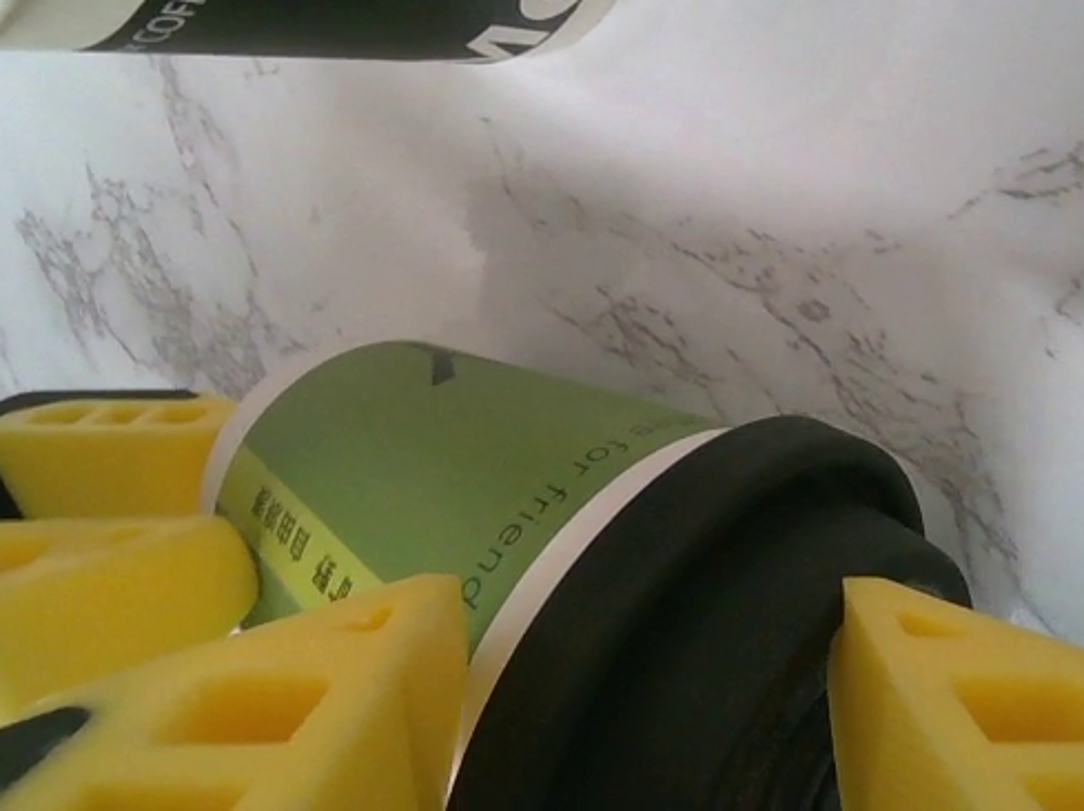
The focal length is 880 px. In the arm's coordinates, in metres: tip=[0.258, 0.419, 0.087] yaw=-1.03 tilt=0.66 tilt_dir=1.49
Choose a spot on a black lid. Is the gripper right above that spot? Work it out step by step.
Black lid: at (750, 634)
Spot straight below the gripper: (643, 623)
Offset right in the image ≈ 0.013 m
Offset up in the image ≈ 0.003 m
Image right, in the arm's axes = (cos(yaw), sin(yaw)) = (cos(-1.03), sin(-1.03)) = (0.515, -0.857)
Image up, in the arm's axes = (-sin(yaw), cos(yaw)) = (0.857, 0.515)
Move = offset right × image right + offset up × image up = 0.013 × (0.515, -0.857) + 0.003 × (0.857, 0.515) = (0.009, -0.010) m
New position = tip + move = (0.258, 0.419) + (0.009, -0.010) = (0.267, 0.409) m
Length of the move = √(0.009² + (-0.010)²) = 0.013 m
Lined up (within 0.02 m)? 0.013 < 0.02, so yes
